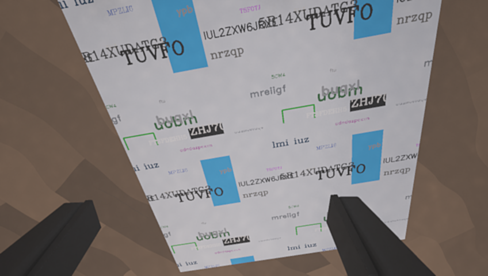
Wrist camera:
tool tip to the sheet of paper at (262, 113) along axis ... 10.0 cm
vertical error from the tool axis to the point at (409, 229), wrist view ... down: 11.8 cm
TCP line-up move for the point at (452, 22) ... right: 13.5 cm; up: 5.3 cm
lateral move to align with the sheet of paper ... right: 2.4 cm
